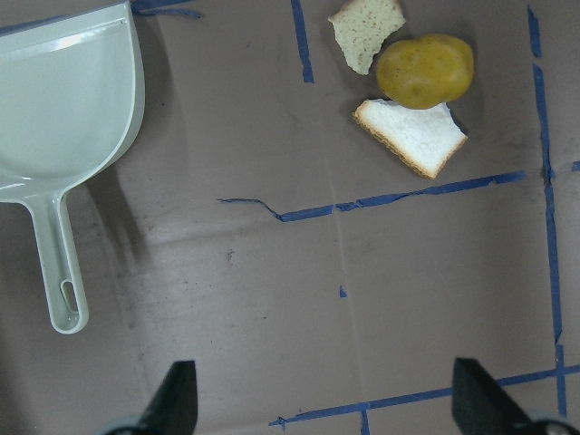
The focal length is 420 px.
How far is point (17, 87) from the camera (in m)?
0.430
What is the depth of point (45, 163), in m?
0.445
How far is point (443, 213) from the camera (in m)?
0.462
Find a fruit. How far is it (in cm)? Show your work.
Position in the image: (426, 68)
Endpoints: (377, 82), (474, 61)
Span in the image = sqrt((474 - 377)**2 + (82 - 61)**2) = 99 px
Physical span ~ 9.1 cm
Distance from the camera = focal length * physical span / span in the image = 420 * 9.1 / 99 = 38.6 cm
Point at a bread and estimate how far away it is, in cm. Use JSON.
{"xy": [411, 136], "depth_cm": 43.3}
